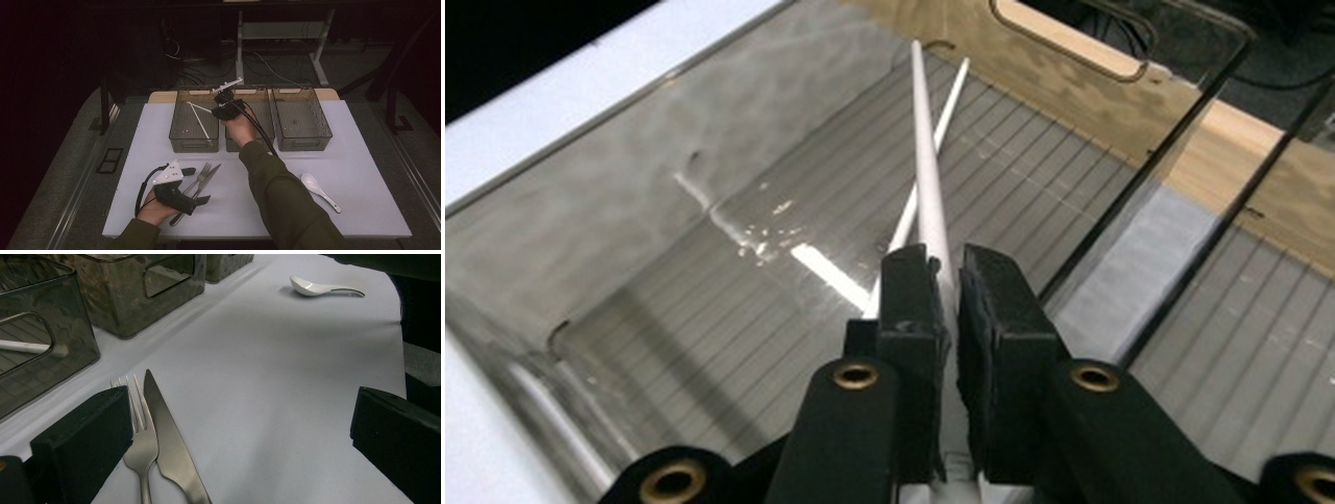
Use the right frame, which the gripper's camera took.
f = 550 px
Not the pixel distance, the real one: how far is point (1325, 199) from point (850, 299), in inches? roughly 7.9 inches
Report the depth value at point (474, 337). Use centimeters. That's 15.4 centimeters.
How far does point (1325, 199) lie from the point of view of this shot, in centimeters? Point (1325, 199) sits about 22.1 centimeters away.
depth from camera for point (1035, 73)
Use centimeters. Roughly 28.2 centimeters.
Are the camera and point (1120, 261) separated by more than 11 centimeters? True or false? True.
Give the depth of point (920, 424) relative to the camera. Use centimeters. The depth is 7.6 centimeters.
